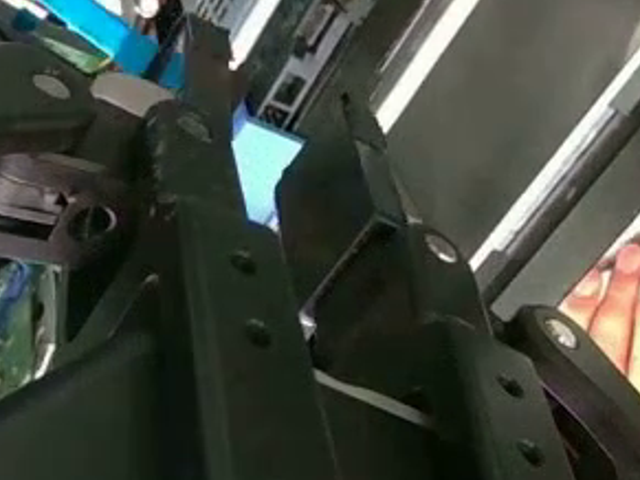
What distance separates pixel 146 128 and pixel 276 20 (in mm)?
92

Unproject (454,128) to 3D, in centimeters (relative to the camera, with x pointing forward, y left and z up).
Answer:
(28.8, -4.3, 3.6)

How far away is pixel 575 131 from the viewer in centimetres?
21.4

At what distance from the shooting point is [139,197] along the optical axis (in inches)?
4.39

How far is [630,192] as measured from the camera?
22.0 centimetres

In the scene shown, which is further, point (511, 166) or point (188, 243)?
point (511, 166)

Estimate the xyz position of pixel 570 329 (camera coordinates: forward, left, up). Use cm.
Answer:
(13.0, -3.5, -1.2)

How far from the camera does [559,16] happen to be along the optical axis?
0.25m

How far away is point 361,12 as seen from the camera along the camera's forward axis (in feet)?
0.61

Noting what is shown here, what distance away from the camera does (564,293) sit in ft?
0.77

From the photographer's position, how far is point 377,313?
0.12 m

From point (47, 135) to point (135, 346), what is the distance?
35mm

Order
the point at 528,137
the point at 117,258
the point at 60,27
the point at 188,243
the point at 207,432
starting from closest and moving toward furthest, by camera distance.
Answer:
1. the point at 207,432
2. the point at 188,243
3. the point at 117,258
4. the point at 528,137
5. the point at 60,27

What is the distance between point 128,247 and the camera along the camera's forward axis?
0.12m

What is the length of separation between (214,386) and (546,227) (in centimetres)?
16.1

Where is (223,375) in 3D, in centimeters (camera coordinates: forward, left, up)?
(7.8, 0.9, -1.2)

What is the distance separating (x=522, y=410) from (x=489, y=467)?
12 mm

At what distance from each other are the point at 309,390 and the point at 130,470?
1.8 cm

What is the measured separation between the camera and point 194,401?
0.249 ft

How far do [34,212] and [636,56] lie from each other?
0.15 m

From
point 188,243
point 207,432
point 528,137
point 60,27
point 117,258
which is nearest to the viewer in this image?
point 207,432

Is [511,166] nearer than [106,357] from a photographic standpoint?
No

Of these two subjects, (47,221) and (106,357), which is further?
(47,221)
